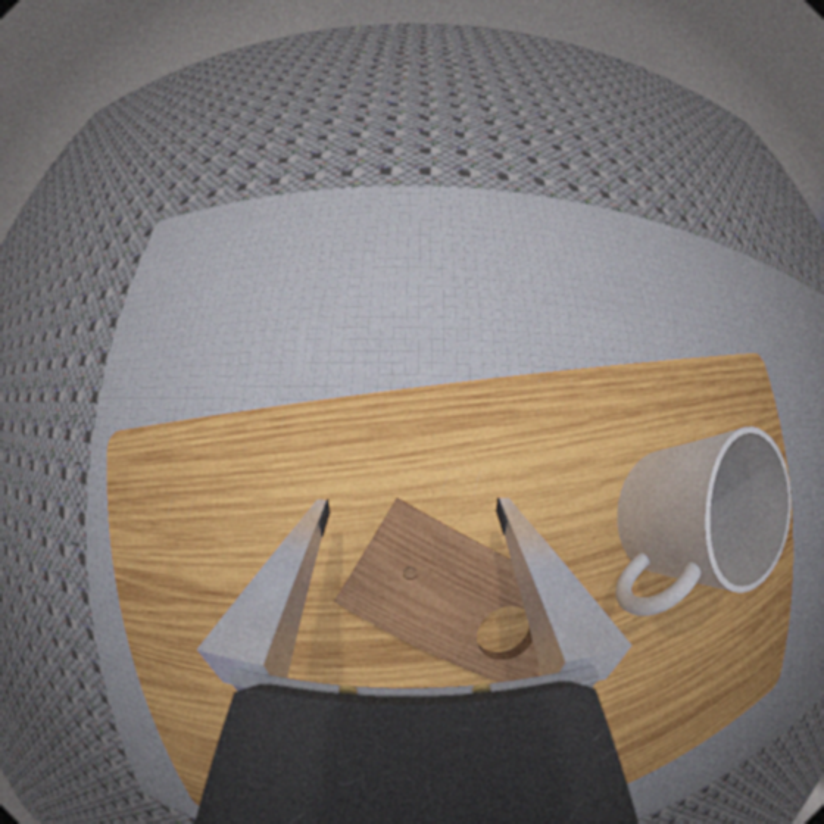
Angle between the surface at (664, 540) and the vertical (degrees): 0
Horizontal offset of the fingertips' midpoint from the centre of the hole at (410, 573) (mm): 39
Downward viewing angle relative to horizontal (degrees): 77
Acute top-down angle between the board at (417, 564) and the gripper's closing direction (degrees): 31
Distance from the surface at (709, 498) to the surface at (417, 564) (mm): 156
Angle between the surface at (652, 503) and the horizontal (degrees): 90
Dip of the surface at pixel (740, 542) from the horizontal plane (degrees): 90
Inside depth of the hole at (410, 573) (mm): 4
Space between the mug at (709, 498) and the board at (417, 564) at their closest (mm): 19
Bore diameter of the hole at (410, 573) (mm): 8
